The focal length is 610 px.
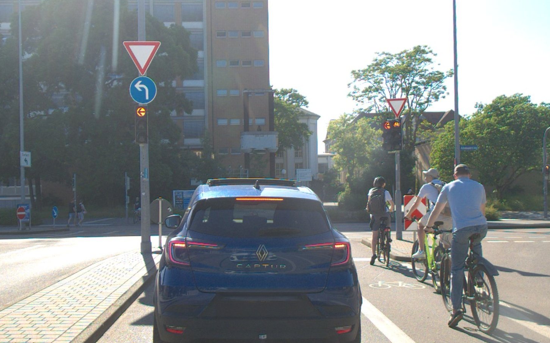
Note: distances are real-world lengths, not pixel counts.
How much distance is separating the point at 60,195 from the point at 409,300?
61.7m

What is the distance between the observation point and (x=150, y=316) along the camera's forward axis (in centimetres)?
727

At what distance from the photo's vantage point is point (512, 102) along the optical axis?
45.3 metres

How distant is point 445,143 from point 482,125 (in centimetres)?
316

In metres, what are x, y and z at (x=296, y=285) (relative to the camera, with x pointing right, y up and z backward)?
(0.17, -0.87, -4.87)

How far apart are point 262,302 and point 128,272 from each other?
19.4 ft

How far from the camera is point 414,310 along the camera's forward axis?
7.81 meters

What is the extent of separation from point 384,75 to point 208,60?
889 inches

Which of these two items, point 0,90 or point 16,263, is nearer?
point 16,263

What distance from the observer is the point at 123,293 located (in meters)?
8.27

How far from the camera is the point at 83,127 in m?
50.4

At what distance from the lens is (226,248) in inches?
190

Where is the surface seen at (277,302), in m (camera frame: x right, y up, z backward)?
(0.02, -0.99, -4.84)

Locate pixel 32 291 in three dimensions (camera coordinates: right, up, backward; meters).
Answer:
(-3.64, -1.72, -9.08)

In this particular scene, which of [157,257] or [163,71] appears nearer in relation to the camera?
[157,257]

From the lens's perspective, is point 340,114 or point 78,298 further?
point 340,114

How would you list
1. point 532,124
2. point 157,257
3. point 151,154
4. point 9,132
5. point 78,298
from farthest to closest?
point 151,154, point 9,132, point 532,124, point 157,257, point 78,298

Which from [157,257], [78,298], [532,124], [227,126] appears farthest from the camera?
[227,126]

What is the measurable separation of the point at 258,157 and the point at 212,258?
63.8m

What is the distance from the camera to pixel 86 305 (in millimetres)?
7344

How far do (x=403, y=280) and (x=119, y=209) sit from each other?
141 ft

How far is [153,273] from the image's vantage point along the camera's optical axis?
10.2 metres

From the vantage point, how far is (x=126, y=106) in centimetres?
5176
